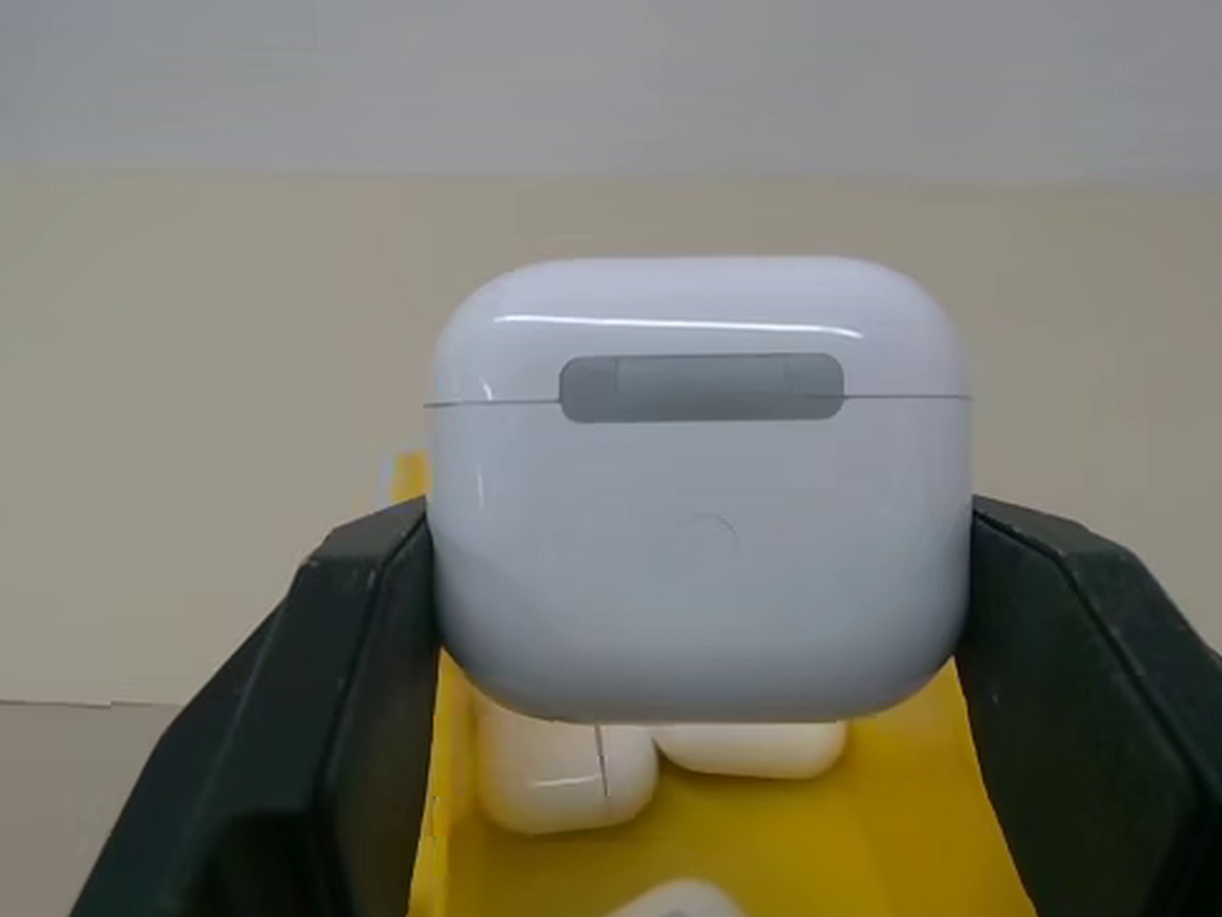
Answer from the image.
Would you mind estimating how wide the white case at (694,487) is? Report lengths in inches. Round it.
Roughly 2 in
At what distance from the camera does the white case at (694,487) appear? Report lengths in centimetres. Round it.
Roughly 8 cm
